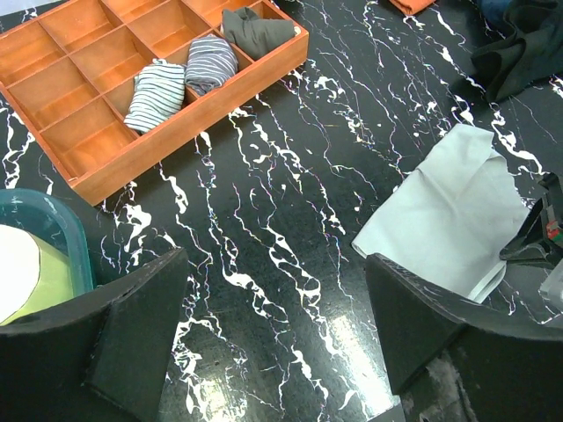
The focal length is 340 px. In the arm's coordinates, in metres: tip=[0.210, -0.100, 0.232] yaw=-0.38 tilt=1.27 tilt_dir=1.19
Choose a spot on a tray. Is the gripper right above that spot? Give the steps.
Tray: pixel (71, 61)
Spot straight below the gripper: (278, 317)
Offset right in the image ≈ -0.266 m
Offset up in the image ≈ 0.304 m
Image right, in the arm's axes = (cos(yaw), sin(yaw)) = (cos(-0.38), sin(-0.38)) = (0.929, -0.371)
Image up, in the arm's axes = (-sin(yaw), cos(yaw)) = (0.371, 0.929)
Move = offset right × image right + offset up × image up = -0.266 × (0.929, -0.371) + 0.304 × (0.371, 0.929) = (-0.134, 0.381) m
Target = tip + move = (0.210, -0.100) + (-0.134, 0.381) = (0.076, 0.281) m
Length of the move = √((-0.134)² + 0.381²) = 0.404 m
Lined up (within 0.02 m)? 0.404 ≥ 0.02, so no
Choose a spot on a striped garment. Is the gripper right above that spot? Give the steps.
Striped garment: pixel (212, 61)
Spot straight below the gripper: (278, 317)
Offset right in the image ≈ -0.084 m
Offset up in the image ≈ 0.294 m
Image right, in the arm's axes = (cos(yaw), sin(yaw)) = (cos(-0.38), sin(-0.38)) = (0.929, -0.371)
Image up, in the arm's axes = (-sin(yaw), cos(yaw)) = (0.371, 0.929)
Move = offset right × image right + offset up × image up = -0.084 × (0.929, -0.371) + 0.294 × (0.371, 0.929) = (0.031, 0.304) m
Target = tip + move = (0.210, -0.100) + (0.031, 0.304) = (0.241, 0.204) m
Length of the move = √(0.031² + 0.304²) = 0.306 m
Lined up (within 0.02 m)? 0.306 ≥ 0.02, so no
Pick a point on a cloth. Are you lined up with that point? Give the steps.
Cloth: pixel (159, 83)
Spot straight below the gripper: (278, 317)
Offset right in the image ≈ -0.140 m
Offset up in the image ≈ 0.251 m
Image right, in the arm's axes = (cos(yaw), sin(yaw)) = (cos(-0.38), sin(-0.38)) = (0.929, -0.371)
Image up, in the arm's axes = (-sin(yaw), cos(yaw)) = (0.371, 0.929)
Move = offset right × image right + offset up × image up = -0.140 × (0.929, -0.371) + 0.251 × (0.371, 0.929) = (-0.037, 0.285) m
Target = tip + move = (0.210, -0.100) + (-0.037, 0.285) = (0.173, 0.185) m
Length of the move = √((-0.037)² + 0.285²) = 0.287 m
Lined up (within 0.02 m)? 0.287 ≥ 0.02, so no
